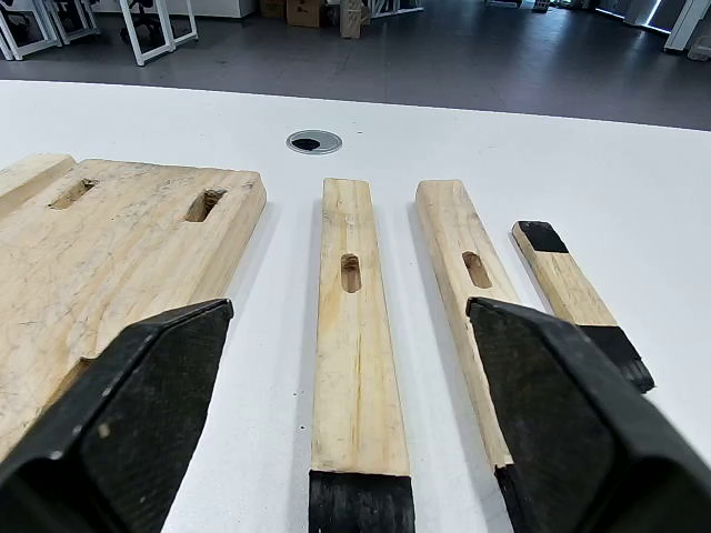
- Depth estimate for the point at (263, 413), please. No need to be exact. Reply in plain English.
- The depth of the point at (263, 413) is 15 centimeters.
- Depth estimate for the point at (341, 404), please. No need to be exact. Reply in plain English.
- The depth of the point at (341, 404) is 14 centimeters.
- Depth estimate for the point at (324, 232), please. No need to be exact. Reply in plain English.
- The depth of the point at (324, 232) is 22 centimeters.
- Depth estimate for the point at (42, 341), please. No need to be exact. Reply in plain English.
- The depth of the point at (42, 341) is 14 centimeters.
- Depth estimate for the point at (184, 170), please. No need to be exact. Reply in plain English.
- The depth of the point at (184, 170) is 25 centimeters.
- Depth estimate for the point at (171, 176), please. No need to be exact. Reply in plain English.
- The depth of the point at (171, 176) is 25 centimeters.
